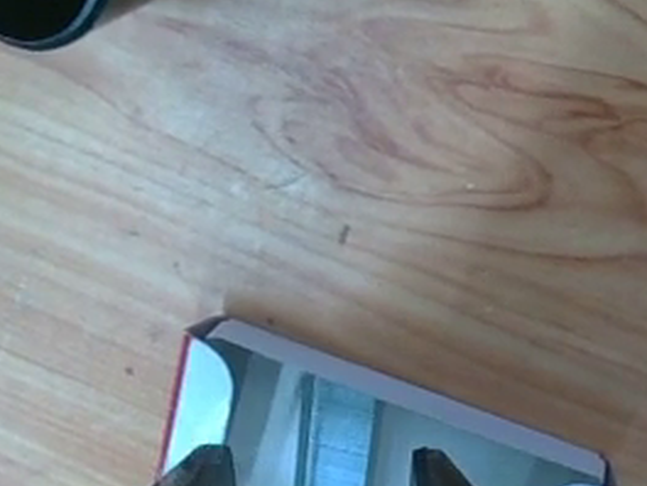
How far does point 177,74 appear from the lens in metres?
0.150

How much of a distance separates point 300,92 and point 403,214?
24 mm

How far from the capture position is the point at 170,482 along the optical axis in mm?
123

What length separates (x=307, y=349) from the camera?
0.520ft

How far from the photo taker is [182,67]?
15.0 cm

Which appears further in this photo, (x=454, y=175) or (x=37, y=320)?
(x=37, y=320)

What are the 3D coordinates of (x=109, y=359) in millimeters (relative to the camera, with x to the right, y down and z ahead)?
(-39, 21, 173)

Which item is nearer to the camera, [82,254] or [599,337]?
[599,337]

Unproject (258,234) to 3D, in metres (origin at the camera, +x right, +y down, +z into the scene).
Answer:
(-0.010, -0.001, 0.155)

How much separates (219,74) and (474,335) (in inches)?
2.20

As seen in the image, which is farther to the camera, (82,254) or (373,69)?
(82,254)

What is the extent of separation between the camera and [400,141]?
0.468 feet

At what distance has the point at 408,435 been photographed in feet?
0.509

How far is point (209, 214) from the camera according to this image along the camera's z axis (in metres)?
0.157

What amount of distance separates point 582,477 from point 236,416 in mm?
58

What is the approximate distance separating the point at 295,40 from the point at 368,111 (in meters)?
0.015

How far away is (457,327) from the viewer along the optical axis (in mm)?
150

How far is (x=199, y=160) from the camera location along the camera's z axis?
154 millimetres

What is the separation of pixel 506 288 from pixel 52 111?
0.078 meters

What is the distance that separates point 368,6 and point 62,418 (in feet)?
0.319

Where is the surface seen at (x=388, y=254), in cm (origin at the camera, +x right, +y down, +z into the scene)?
(1.0, 0.2, 14.9)
